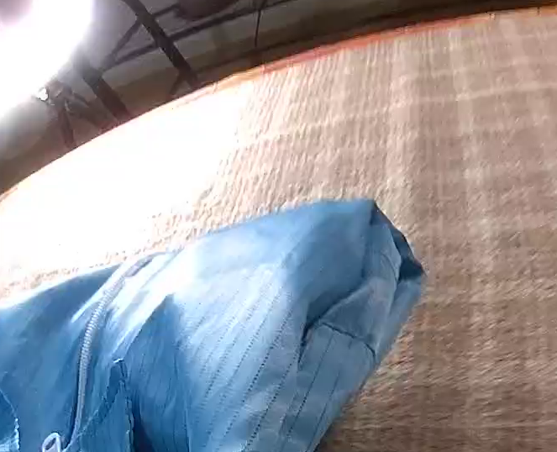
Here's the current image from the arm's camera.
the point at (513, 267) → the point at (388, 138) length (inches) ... 5.0
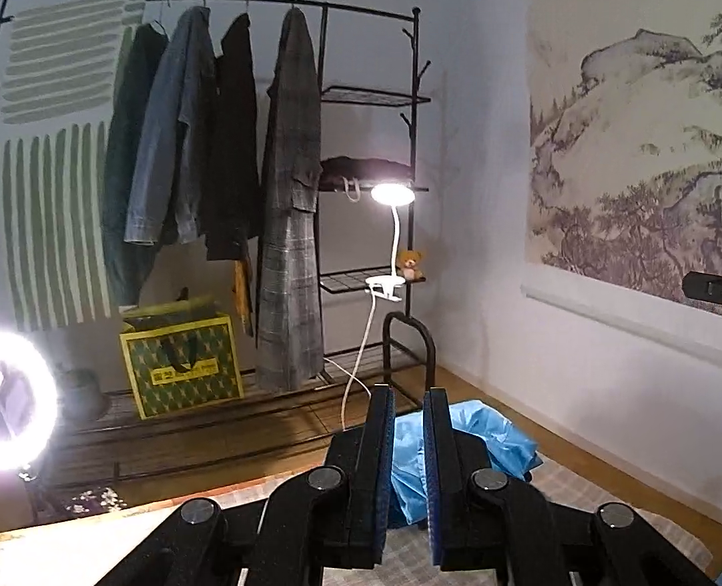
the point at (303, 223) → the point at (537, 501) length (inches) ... 41.8
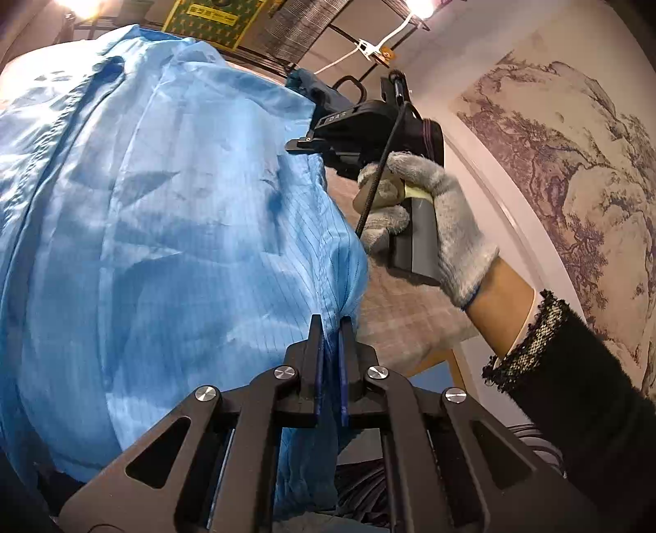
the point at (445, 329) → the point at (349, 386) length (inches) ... 13.5
